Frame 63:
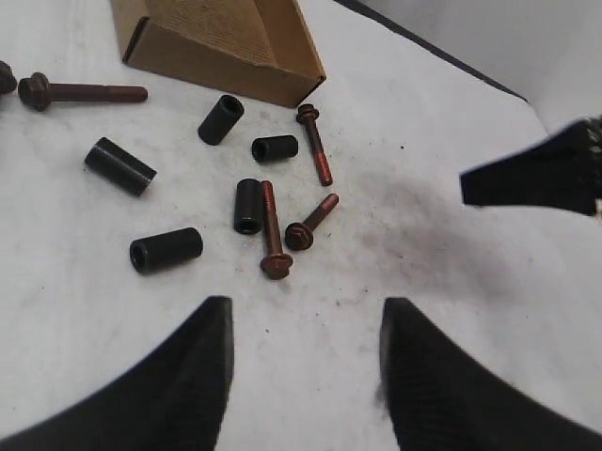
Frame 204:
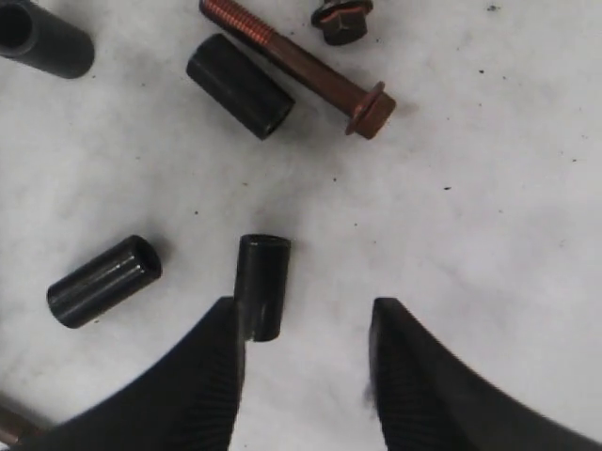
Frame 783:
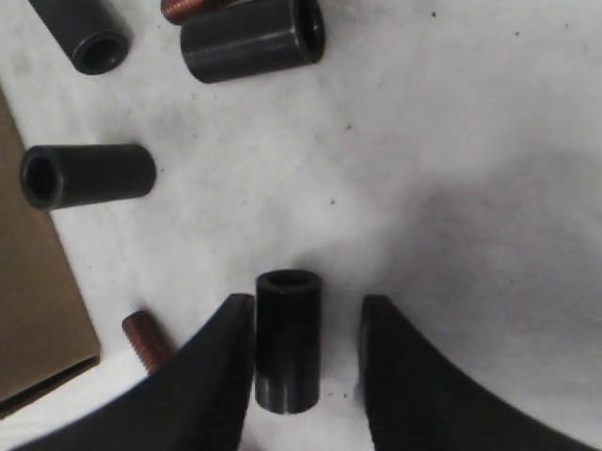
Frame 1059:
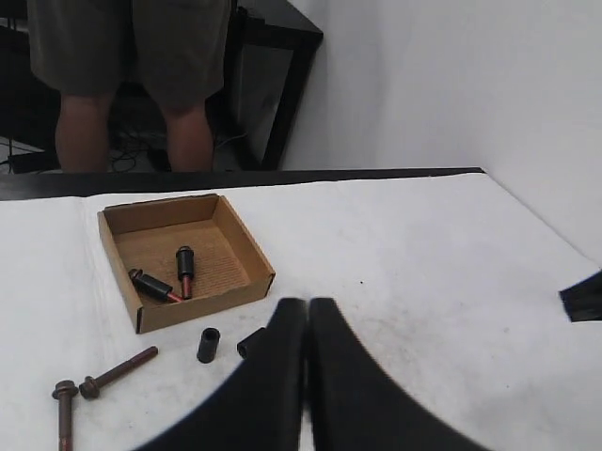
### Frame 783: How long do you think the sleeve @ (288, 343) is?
~3.6 cm

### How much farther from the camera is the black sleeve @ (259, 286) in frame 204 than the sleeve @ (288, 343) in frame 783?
4.2 cm

